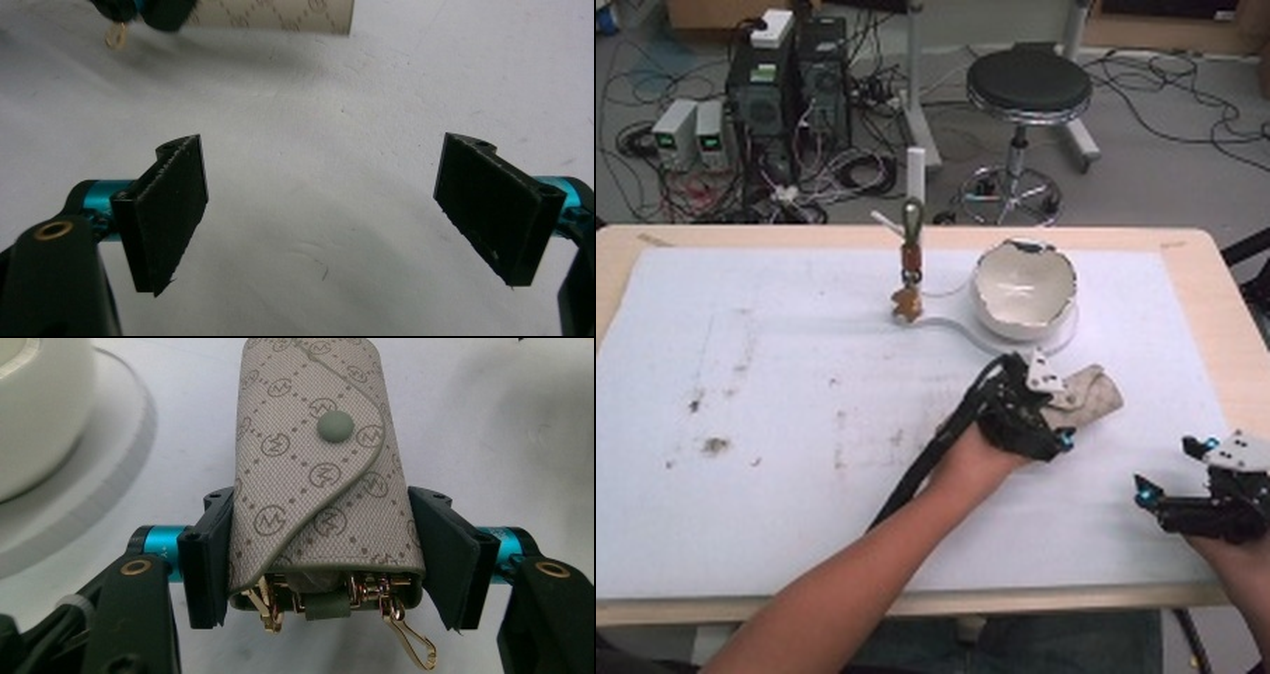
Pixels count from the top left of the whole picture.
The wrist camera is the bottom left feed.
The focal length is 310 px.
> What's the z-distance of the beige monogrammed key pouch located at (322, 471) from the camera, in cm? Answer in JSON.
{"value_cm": 7.3}
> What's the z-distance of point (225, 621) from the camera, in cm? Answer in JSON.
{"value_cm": 12.2}
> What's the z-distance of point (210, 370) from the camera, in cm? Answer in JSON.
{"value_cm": 20.8}
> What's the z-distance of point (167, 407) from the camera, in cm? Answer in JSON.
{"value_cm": 19.1}
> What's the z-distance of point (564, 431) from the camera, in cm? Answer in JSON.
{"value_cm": 16.8}
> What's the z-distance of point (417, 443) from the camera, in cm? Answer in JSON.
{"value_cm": 16.7}
